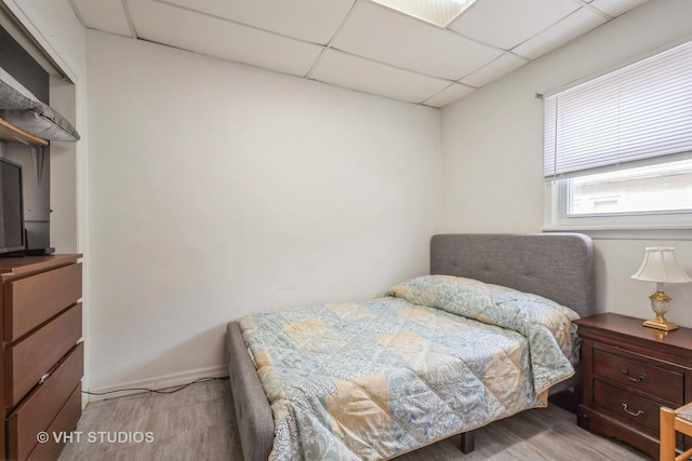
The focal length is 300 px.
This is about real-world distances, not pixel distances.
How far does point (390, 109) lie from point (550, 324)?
231 centimetres

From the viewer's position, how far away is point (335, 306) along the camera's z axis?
2523 mm

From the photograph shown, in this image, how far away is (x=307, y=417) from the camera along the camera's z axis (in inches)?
45.7

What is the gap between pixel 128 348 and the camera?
83.0 inches

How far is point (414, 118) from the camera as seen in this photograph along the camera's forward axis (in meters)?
3.18

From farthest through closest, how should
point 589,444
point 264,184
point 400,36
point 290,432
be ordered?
point 264,184 > point 400,36 > point 589,444 > point 290,432

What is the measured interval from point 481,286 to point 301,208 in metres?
1.58

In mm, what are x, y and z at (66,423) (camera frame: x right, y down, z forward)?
(-1421, 984, 1538)

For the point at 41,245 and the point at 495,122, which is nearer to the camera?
the point at 41,245

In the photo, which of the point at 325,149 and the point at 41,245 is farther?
the point at 325,149

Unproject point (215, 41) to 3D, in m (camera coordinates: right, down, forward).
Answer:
(-0.92, -1.33, 2.13)

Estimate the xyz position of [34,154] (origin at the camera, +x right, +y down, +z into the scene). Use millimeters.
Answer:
(-1790, -434, 1735)

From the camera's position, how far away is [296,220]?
8.57 feet

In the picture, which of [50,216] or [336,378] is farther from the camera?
[50,216]

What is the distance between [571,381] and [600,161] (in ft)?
4.71

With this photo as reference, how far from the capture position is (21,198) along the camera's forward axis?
1430 millimetres

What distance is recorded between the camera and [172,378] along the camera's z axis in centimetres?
220

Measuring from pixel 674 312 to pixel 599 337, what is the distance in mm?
468

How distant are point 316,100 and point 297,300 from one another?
1.77 metres

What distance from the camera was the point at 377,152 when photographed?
9.83ft

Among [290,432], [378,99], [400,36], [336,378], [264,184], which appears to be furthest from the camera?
[378,99]

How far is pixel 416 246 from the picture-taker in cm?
320

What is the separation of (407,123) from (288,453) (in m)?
2.93
